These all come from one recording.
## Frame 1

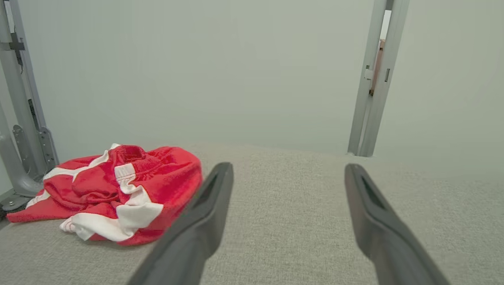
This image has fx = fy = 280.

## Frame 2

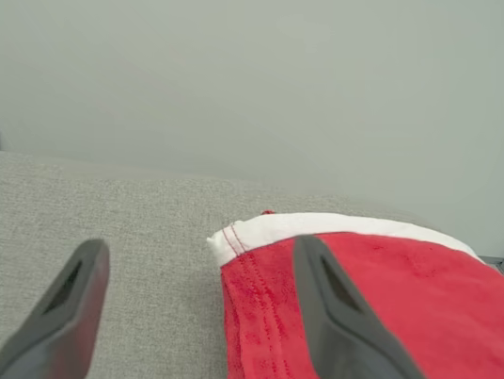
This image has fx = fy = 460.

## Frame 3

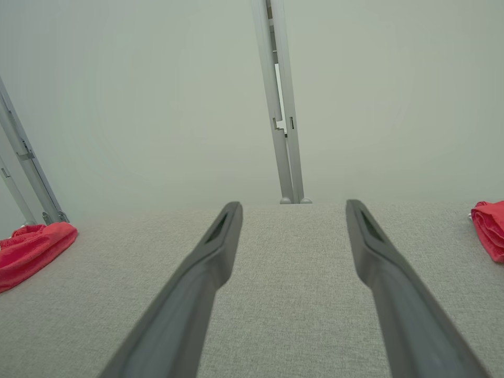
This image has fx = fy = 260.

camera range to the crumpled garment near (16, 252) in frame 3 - 0.45m.
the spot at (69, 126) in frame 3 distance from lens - 1.03m.
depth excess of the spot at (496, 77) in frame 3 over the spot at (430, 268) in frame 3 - 0.27m.
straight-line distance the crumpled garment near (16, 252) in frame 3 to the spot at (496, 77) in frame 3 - 1.05m.
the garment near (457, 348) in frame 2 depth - 0.21m.
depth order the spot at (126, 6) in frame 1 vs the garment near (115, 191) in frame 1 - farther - The spot at (126, 6) in frame 1.
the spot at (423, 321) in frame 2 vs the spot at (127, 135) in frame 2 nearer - The spot at (423, 321) in frame 2.
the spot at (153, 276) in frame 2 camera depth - 0.27m.
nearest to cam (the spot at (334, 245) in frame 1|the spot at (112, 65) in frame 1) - The spot at (334, 245) in frame 1.
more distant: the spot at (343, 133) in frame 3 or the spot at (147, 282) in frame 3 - The spot at (343, 133) in frame 3.
